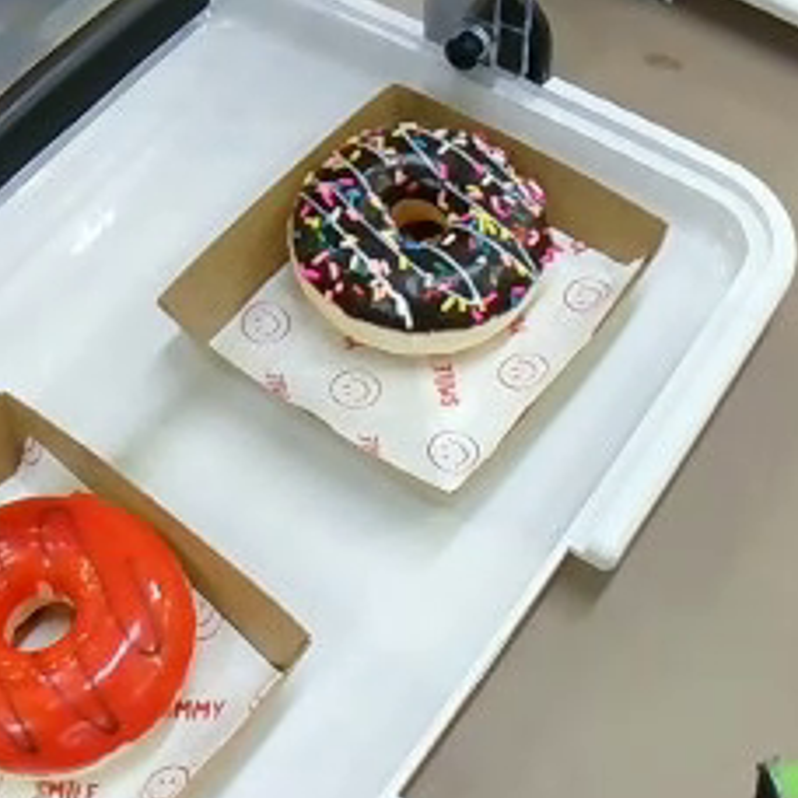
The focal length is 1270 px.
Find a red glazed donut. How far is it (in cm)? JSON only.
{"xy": [47, 708], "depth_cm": 35.8}
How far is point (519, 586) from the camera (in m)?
0.414
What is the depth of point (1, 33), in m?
0.291
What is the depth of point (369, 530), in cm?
42.6
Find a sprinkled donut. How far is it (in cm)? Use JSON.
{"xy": [421, 232], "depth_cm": 46.3}
